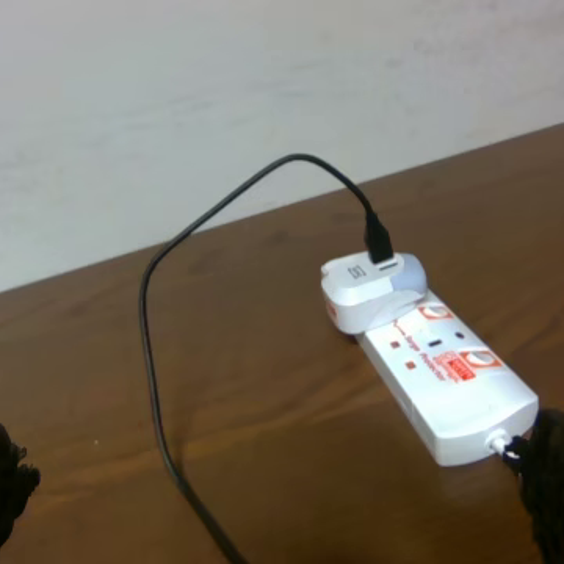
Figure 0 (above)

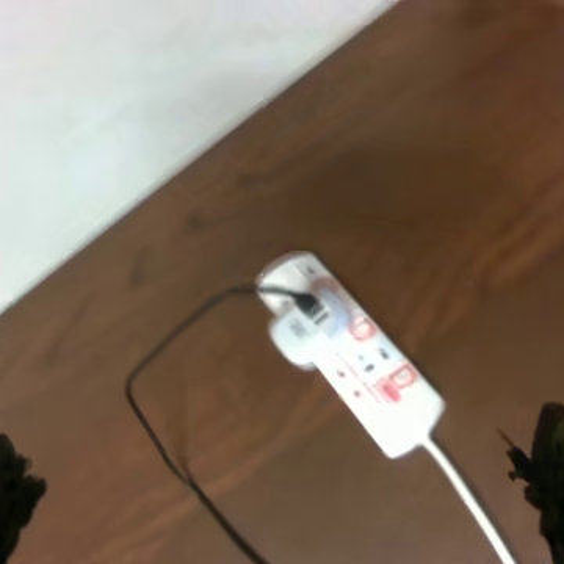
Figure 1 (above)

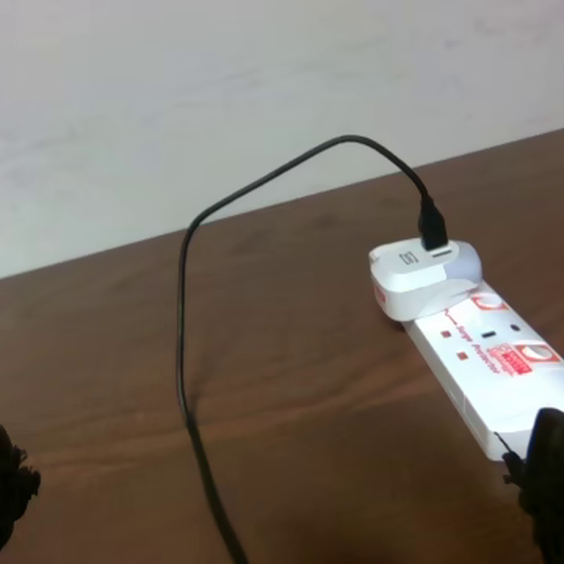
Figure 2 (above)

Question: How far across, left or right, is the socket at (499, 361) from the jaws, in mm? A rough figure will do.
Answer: 139 millimetres right.

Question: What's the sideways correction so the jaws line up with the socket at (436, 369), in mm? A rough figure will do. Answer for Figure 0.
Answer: 105 millimetres right.

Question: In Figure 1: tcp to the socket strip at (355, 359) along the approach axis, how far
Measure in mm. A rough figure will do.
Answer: Roughly 310 millimetres.

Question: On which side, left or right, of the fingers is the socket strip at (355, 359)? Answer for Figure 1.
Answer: Right.

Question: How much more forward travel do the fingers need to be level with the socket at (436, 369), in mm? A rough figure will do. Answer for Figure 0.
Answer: Roughly 182 millimetres.

